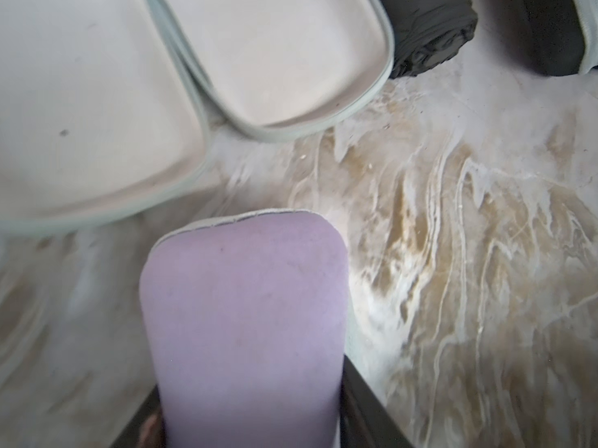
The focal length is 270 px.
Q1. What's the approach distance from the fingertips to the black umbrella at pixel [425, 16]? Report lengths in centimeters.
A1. 10.0 cm

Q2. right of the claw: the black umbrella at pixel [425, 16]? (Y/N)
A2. Y

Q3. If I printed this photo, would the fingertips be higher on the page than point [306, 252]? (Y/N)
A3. N

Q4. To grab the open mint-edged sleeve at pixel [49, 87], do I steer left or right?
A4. Left

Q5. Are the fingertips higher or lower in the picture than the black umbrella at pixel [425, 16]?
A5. Lower

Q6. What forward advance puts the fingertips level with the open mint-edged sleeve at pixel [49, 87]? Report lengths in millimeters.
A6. 63 mm

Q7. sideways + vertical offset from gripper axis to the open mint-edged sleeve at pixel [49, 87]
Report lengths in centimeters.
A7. Left: 9.1 cm, up: 8.1 cm

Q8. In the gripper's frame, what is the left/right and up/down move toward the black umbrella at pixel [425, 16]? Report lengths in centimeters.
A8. Right: 8.0 cm, up: 10.9 cm

